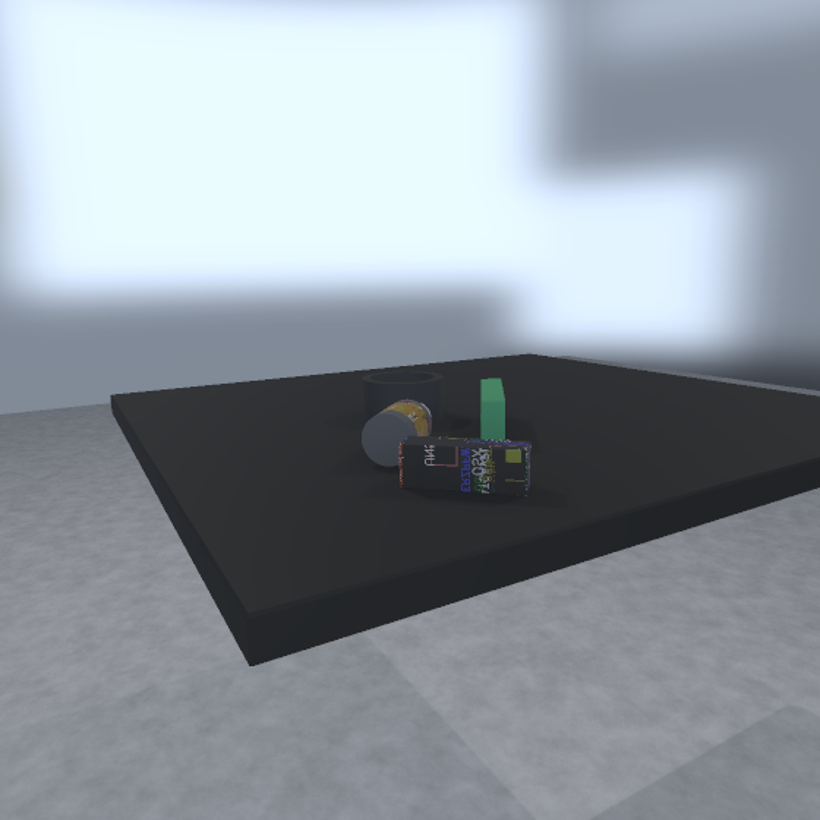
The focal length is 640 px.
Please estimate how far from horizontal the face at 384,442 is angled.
90 degrees
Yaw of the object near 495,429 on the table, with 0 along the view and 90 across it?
6 degrees
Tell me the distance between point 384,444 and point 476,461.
10.5 centimetres
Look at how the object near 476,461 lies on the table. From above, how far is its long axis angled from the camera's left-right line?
15 degrees
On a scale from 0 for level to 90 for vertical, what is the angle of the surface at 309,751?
0 degrees
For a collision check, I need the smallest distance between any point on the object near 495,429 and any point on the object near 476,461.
10.9 centimetres
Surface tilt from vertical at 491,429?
0 degrees
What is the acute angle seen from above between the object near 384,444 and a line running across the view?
74 degrees
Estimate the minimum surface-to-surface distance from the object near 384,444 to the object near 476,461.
2.5 centimetres
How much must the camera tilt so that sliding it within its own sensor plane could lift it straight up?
12 degrees
